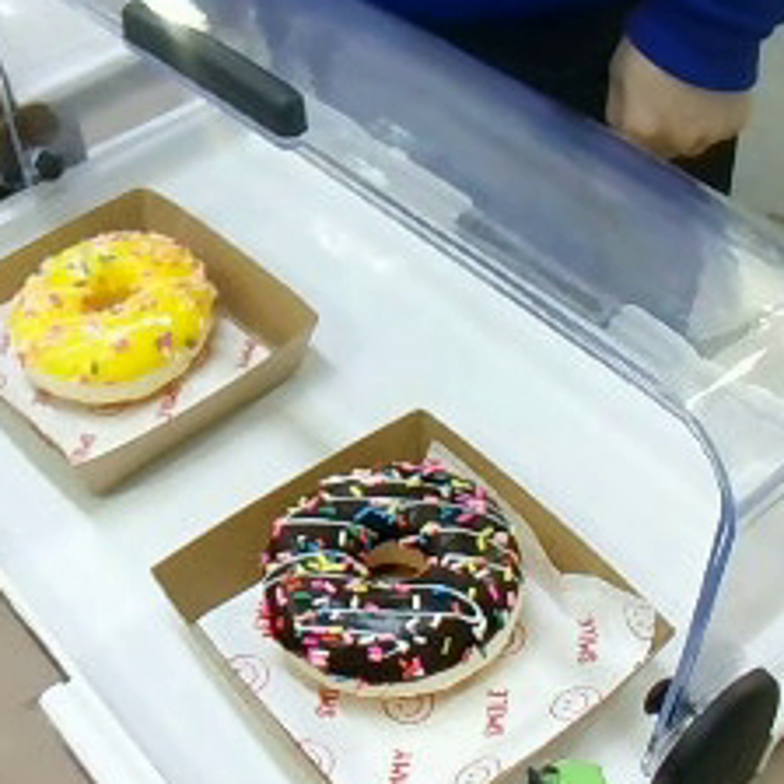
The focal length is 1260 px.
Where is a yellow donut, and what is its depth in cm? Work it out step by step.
Pixel: (117, 313)
Opposite edges: (22, 364), (203, 273)
Apparent span = sqrt((203 - 22)^2 + (364 - 273)^2) = 203 px
Actual span ≈ 9.0 cm
Depth = focal length * actual span / apparent span = 1260 * 9.0 / 203 = 55.9 cm
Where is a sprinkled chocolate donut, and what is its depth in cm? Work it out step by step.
Pixel: (390, 568)
Opposite edges: (267, 577), (519, 577)
Apparent span = 519 - 267 = 252 px
Actual span ≈ 8.9 cm
Depth = focal length * actual span / apparent span = 1260 * 8.9 / 252 = 44.5 cm
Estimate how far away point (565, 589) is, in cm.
44.3
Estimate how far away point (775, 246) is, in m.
0.351
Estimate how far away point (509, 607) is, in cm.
42.8
